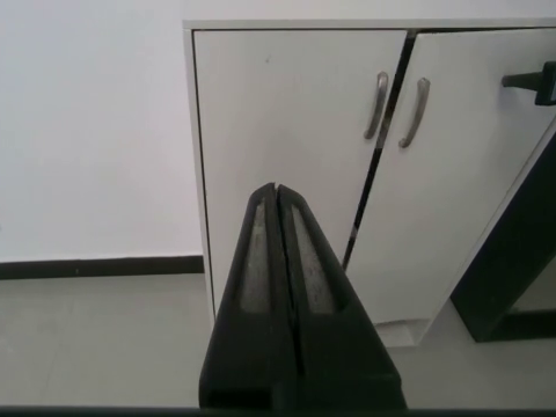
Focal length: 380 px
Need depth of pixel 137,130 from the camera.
About 857 mm
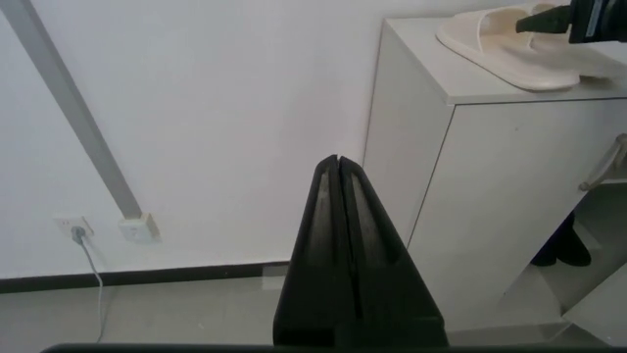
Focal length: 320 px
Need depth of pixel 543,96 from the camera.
About 368 mm
